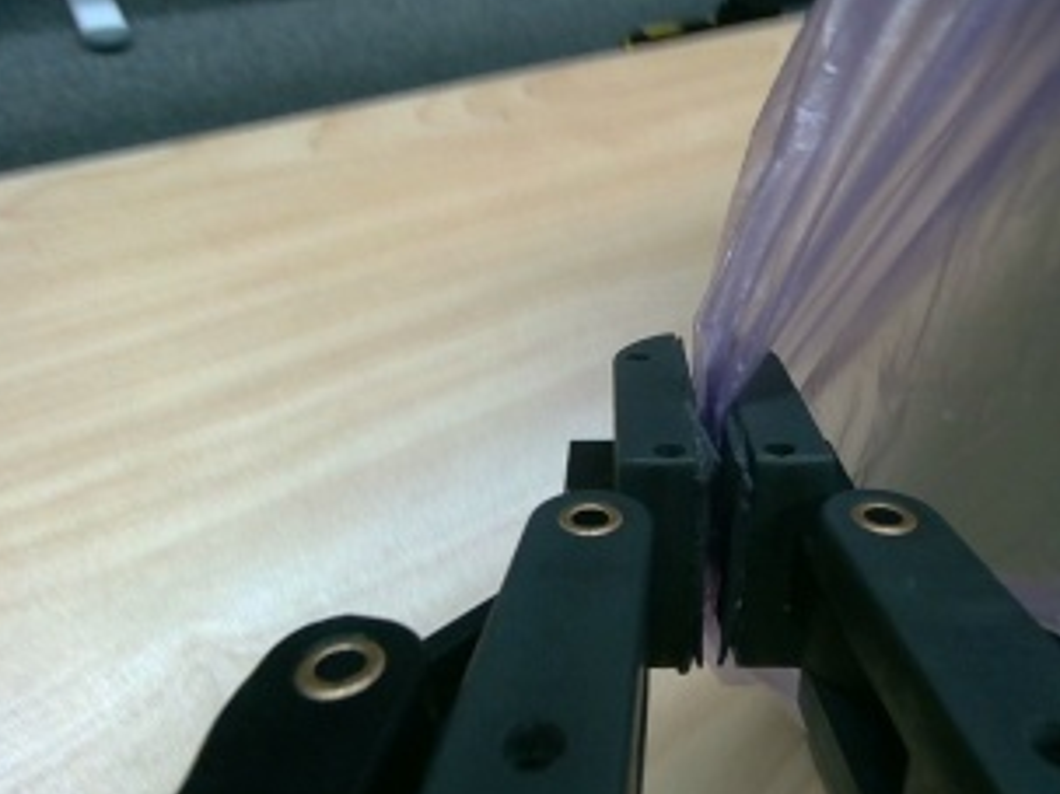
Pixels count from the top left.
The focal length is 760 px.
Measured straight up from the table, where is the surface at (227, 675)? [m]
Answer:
0.000 m.
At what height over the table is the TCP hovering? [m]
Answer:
0.093 m.
